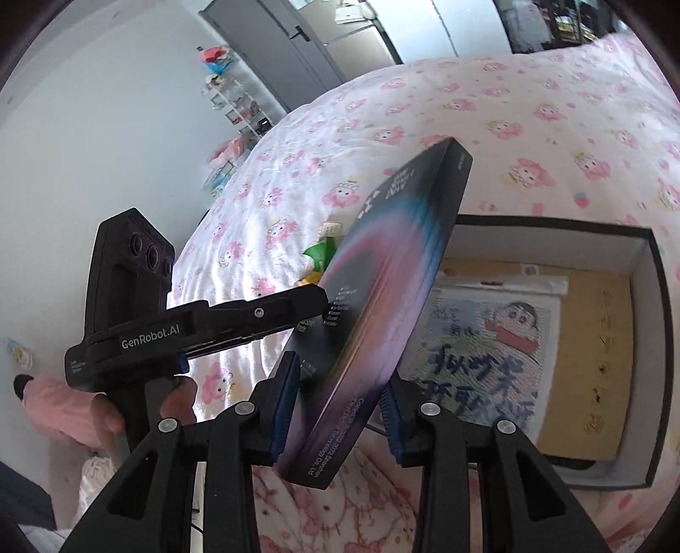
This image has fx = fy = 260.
Input: If you measured from the camera, would the point at 428,188 or the point at 150,156 be closer?
Output: The point at 428,188
Input: Find the distance between the point at 205,316 and the camera. Measure in meters. A rough figure will do.
Output: 0.09 m
Input: From this vantage point, how far off is the point at 281,90 (meters)? A rough figure will do.
Output: 2.08 m
Input: How far from the point at 326,400 is the point at 252,183 (meters)? A rough figure will do.
Output: 0.89 m
Input: What's the distance to the point at 252,183 from the camera position (meters)? A rough figure will do.
Output: 0.83 m
